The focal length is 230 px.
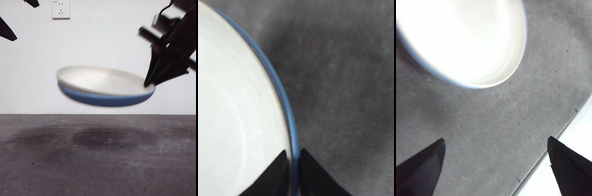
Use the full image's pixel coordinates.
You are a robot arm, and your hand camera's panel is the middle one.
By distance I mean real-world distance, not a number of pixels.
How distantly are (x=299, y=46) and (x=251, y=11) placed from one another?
103 millimetres

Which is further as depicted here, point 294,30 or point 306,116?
point 294,30

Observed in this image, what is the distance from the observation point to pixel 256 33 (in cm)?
31.7

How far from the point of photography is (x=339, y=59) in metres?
0.256

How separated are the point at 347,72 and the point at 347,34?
0.047 meters

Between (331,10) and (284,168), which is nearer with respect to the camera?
(284,168)

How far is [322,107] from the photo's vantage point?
24.7 cm

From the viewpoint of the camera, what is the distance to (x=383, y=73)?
0.233 m

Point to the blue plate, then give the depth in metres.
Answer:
(288, 118), 0.113 metres

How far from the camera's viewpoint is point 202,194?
0.156 metres

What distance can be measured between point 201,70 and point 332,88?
14.2 centimetres

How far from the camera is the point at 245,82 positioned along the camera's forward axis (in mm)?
138

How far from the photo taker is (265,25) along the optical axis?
0.314 metres

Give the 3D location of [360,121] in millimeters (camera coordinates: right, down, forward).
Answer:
(64, 23, 228)

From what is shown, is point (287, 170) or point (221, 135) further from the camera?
point (221, 135)

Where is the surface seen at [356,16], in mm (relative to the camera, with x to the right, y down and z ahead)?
(68, -92, 264)

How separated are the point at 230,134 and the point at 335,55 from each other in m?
0.159

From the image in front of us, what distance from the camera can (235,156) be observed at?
147 mm
